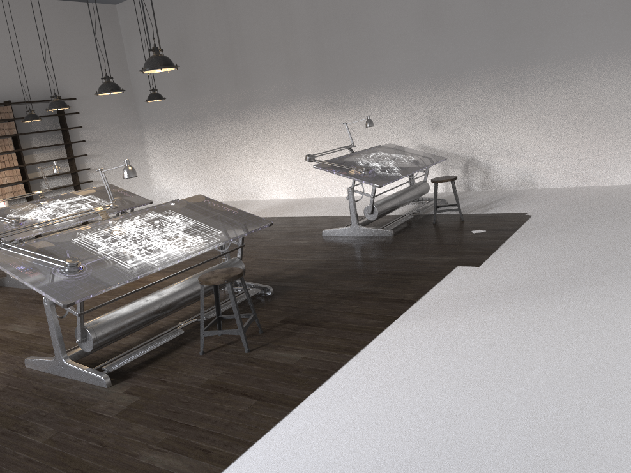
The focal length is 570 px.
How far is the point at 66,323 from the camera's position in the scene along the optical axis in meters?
5.12

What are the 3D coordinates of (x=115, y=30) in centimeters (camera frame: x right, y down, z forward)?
(-423, -436, 1181)

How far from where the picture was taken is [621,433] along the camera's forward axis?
8.15 feet

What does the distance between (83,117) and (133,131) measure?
1.20m

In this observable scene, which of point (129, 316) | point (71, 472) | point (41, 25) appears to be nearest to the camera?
point (71, 472)

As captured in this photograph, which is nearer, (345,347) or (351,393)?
(351,393)

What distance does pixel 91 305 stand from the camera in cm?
558

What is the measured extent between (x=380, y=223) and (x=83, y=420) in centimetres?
471

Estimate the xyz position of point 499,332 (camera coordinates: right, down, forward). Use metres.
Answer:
(1.17, 0.61, 3.64)

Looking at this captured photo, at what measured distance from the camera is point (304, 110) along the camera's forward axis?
32.4 feet

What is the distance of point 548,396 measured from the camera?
2.85 metres

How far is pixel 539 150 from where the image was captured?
7876mm

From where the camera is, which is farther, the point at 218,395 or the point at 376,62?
the point at 376,62

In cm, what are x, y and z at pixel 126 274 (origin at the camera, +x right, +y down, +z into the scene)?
(-129, 25, 387)

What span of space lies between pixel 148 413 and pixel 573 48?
6.86 meters

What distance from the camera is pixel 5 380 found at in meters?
4.07

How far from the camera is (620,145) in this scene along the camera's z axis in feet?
24.0

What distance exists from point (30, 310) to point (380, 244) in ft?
12.0

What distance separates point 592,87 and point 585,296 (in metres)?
4.43

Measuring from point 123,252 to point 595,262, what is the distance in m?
3.73

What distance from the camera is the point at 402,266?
533cm

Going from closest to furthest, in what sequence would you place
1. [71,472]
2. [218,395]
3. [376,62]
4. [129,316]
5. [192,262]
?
[71,472], [218,395], [129,316], [192,262], [376,62]
